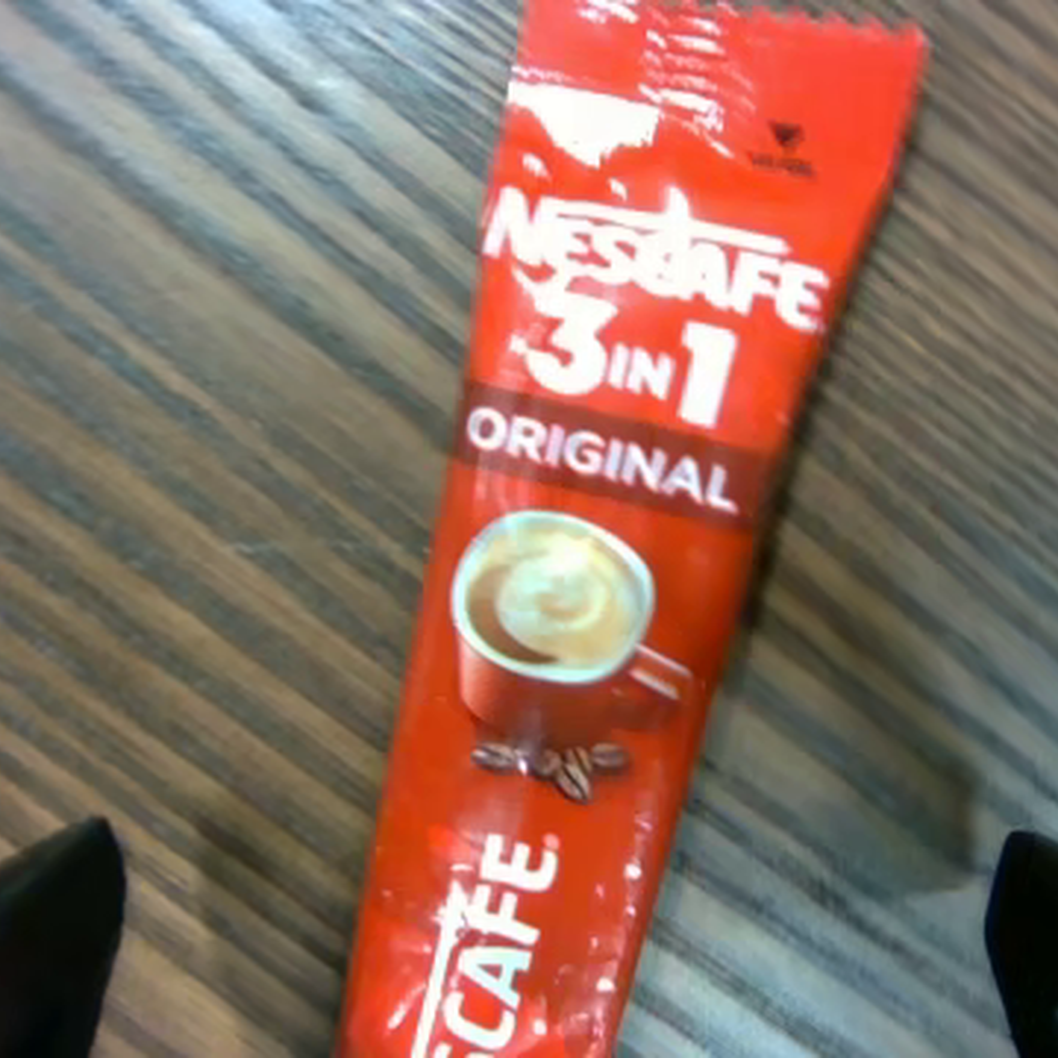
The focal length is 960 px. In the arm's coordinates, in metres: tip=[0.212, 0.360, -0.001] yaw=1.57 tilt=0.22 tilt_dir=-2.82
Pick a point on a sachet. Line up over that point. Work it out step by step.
Sachet: at (595, 589)
Where the gripper would land: (553, 876)
Error right in the image ≈ 0.004 m
Error up in the image ≈ 0.029 m
Image right, in the arm's axes = (cos(yaw), sin(yaw)) = (cos(1.57), sin(1.57)) = (0.001, 1.000)
Image up, in the arm's axes = (-sin(yaw), cos(yaw)) = (-1.000, 0.001)
Move = error right * image right + error up * image up = 0.004 * (0.001, 1.000) + 0.029 * (-1.000, 0.001) = (-0.029, 0.004) m
Target = tip + move = (0.212, 0.360) + (-0.029, 0.004) = (0.183, 0.364) m
Length of the move = sqrt((-0.029)^2 + 0.004^2) = 0.029 m
Lined up already (within 0.02 m)? 0.029 >= 0.02, so no
